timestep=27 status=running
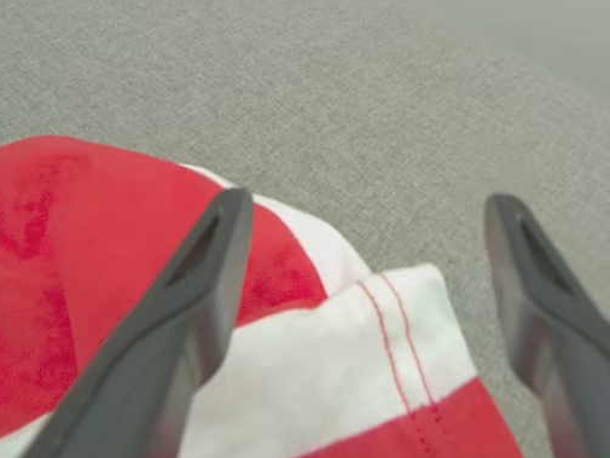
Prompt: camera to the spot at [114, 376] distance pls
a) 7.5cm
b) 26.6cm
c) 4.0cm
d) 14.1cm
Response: a

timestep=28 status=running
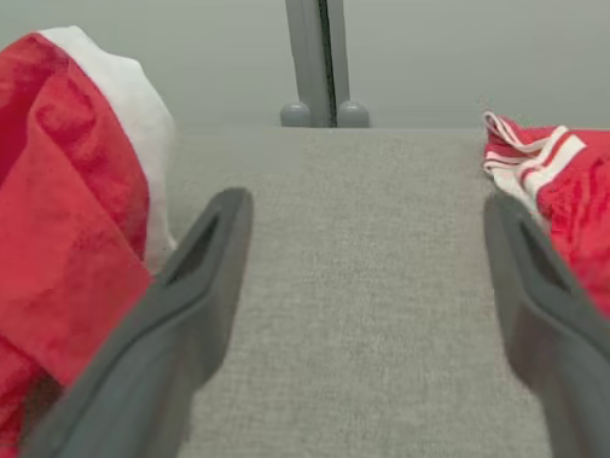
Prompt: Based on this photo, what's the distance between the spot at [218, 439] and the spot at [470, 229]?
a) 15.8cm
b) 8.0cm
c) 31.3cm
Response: a

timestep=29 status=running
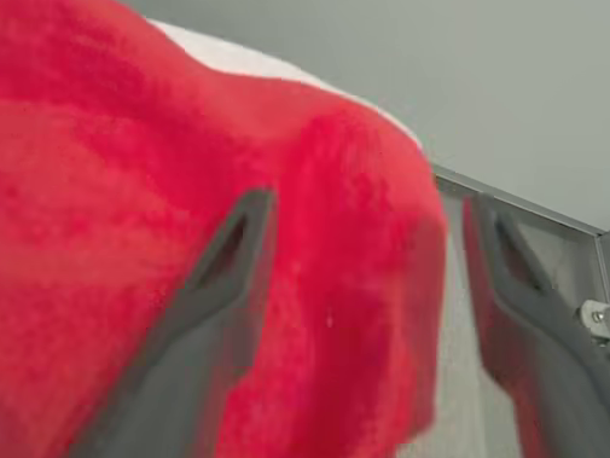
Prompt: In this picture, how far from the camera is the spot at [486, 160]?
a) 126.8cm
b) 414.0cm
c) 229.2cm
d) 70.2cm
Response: d

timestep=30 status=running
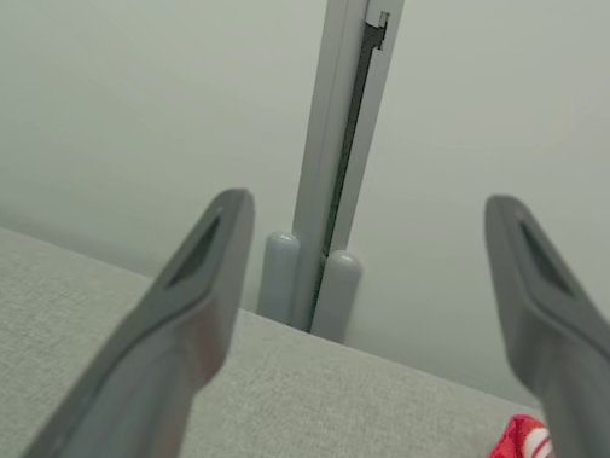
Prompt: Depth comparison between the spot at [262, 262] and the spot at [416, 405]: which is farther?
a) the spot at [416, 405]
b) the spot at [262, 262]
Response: b

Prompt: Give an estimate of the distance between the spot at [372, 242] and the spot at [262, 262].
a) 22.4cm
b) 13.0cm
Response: b

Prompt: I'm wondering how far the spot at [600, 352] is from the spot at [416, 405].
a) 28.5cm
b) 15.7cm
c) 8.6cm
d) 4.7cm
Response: a

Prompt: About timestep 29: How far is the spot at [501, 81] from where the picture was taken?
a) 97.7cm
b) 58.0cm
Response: b

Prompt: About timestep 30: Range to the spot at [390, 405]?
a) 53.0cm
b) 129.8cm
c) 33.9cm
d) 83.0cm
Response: c

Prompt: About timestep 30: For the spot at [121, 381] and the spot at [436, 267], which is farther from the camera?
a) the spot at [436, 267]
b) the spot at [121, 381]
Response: a

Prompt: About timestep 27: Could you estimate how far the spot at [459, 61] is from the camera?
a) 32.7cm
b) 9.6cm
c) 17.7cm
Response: a

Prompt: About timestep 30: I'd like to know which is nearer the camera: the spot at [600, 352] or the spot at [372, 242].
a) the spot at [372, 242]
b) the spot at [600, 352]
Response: b

